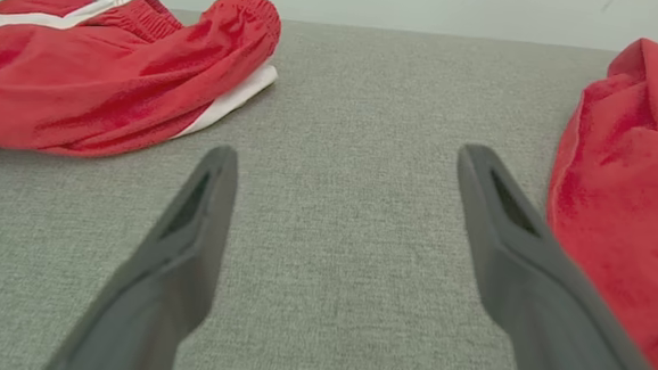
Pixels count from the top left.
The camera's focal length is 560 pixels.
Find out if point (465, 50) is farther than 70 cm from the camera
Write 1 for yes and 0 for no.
0
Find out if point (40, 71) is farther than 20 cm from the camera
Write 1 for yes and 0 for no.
1
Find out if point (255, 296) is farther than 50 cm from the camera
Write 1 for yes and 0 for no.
0
